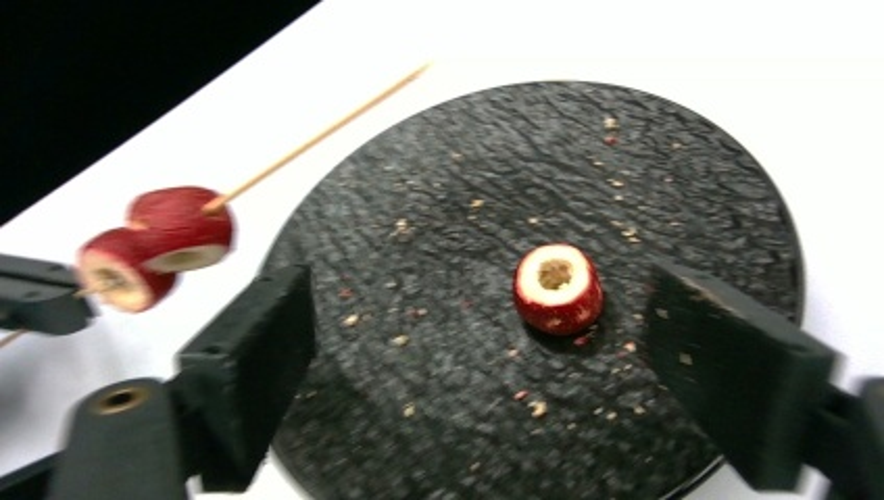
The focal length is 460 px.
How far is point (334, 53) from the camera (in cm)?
40.5
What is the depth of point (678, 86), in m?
0.23
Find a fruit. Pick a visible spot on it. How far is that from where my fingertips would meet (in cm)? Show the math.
Where the fingertips would meet: at (477, 276), depth ~ 11.2 cm
Fruit: at (557, 286), depth ~ 15.3 cm
Ahead = object depth - fingertip depth = 15.3 - 11.2 = 4.1 cm
Right of the fingertips ~ 3.0 cm
Down from the fingertips ~ 0.6 cm
Straight-line distance = sqrt(ahead**2 + right**2 + down**2) = sqrt(4.1**2 + 3.0**2 + 0.6**2) = 5.1 cm
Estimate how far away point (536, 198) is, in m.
0.20
